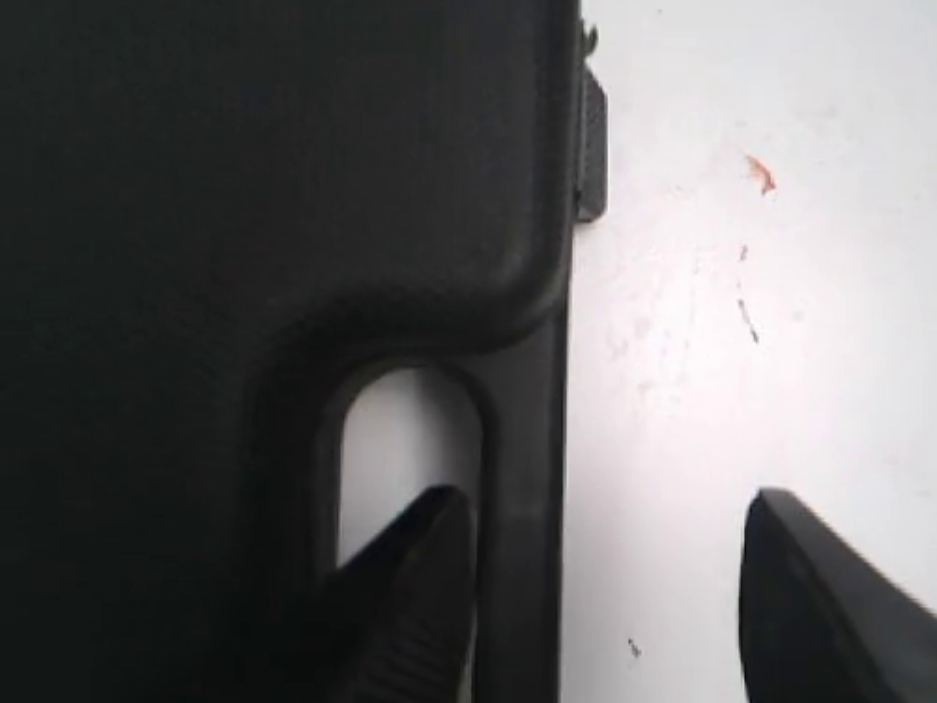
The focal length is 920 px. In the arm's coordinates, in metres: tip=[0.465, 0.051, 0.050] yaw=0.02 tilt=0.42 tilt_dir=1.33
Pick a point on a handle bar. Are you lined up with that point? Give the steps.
Handle bar: pixel (520, 554)
Going straight down, the gripper lands at: (581, 562)
Gap right in the picture ≈ -0.010 m
Gap up in the picture ≈ 0.002 m
Picture right, in the arm's axes = (cos(yaw), sin(yaw)) = (cos(0.02), sin(0.02)) = (1.000, 0.020)
Picture up, in the arm's axes = (-sin(yaw), cos(yaw)) = (-0.020, 1.000)
Move = gap right * picture right + gap up * picture up = -0.010 * (1.000, 0.020) + 0.002 * (-0.020, 1.000) = (-0.010, 0.002) m
New position = tip + move = (0.465, 0.051) + (-0.010, 0.002) = (0.455, 0.053) m
Distance to move = sqrt((-0.010)^2 + 0.002^2) = 0.010 m
Lined up (within 0.02 m)? 0.010 < 0.02, so yes
